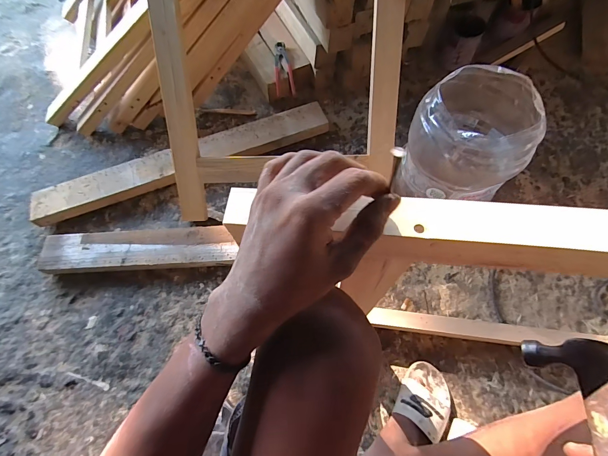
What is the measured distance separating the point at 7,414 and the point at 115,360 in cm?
25.1

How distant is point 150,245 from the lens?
80.6cm

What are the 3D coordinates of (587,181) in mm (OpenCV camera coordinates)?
(798, -130, 882)

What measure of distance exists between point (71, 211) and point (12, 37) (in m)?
0.99

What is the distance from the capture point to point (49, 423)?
68.9cm

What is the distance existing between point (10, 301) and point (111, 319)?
0.937 feet

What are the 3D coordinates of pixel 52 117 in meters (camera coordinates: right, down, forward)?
(-0.831, -0.367, 1.037)

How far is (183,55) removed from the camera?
28.99 inches

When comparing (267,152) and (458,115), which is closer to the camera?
(458,115)

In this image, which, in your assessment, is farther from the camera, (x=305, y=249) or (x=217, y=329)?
(x=217, y=329)

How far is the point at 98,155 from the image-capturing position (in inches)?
39.56

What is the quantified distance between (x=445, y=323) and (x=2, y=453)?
99.9 centimetres

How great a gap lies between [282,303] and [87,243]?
810 mm

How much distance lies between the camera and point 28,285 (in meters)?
0.83

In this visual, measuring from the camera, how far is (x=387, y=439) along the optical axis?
57.7cm

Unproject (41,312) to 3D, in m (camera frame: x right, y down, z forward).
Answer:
(-0.670, 0.216, 0.801)

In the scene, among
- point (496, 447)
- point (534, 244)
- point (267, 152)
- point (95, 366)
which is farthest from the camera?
point (267, 152)

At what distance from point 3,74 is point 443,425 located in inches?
70.43

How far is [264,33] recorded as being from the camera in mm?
1089

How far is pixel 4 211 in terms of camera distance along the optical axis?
92.7cm

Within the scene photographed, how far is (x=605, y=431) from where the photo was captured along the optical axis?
249 mm

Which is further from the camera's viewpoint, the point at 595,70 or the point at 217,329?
the point at 595,70

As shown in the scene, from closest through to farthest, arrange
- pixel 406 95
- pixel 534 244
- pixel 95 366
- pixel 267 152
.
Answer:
pixel 534 244, pixel 95 366, pixel 267 152, pixel 406 95
